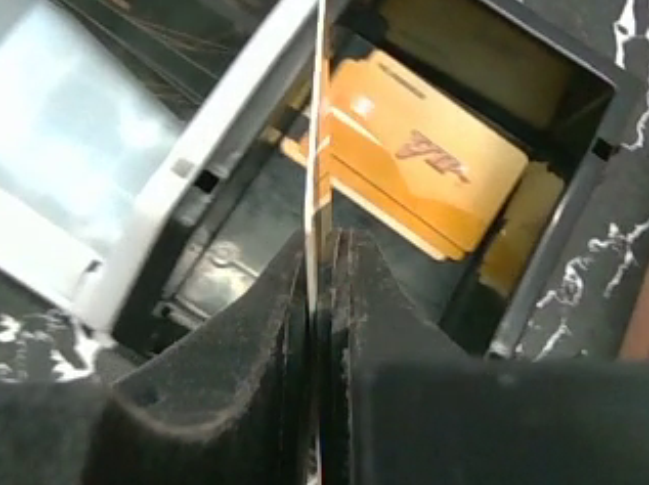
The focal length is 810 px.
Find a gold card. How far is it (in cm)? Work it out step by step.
Pixel: (433, 170)
Edge pixels: (370, 209), (448, 99)
Apparent size = √((448 - 370)² + (209 - 99)²) = 135 px
Real size ≈ 6.2 cm
Depth = focal length × real size / apparent size = 810 × 6.2 / 135 = 37.2 cm
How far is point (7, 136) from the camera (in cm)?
32.6
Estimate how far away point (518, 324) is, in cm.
26.6
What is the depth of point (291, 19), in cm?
28.4
